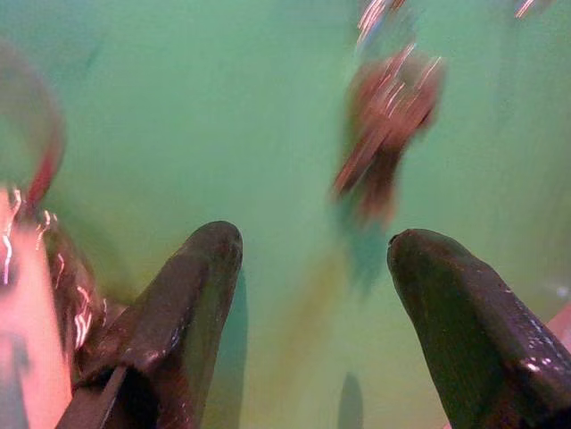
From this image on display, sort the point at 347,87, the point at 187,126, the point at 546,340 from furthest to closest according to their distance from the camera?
the point at 347,87, the point at 187,126, the point at 546,340

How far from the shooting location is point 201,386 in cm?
7.1

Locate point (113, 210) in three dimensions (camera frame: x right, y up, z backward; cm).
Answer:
(-4.5, 0.1, -9.3)

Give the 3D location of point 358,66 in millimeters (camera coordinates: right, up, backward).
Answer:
(25, 53, -130)

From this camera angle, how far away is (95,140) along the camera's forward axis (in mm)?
89

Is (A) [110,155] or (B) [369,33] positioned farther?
(B) [369,33]

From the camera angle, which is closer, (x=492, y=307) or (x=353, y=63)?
(x=492, y=307)

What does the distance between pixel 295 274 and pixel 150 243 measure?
57 mm

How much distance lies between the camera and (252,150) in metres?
0.115

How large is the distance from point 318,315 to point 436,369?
75 millimetres

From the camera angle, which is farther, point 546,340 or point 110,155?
point 110,155

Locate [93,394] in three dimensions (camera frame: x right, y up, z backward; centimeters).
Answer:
(-3.0, -2.8, -5.6)

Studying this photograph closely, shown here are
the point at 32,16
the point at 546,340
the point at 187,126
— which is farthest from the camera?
the point at 187,126

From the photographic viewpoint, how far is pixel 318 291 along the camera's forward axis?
0.145 m

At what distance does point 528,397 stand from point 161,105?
0.325 feet

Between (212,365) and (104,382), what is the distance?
2.7 centimetres

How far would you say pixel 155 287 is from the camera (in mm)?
68

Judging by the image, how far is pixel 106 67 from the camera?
88 millimetres

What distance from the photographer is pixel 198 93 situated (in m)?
0.101

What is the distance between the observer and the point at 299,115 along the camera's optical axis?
121mm

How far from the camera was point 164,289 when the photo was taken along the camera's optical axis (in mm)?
68

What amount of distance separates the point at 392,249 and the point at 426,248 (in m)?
0.017

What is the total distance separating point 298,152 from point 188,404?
83mm
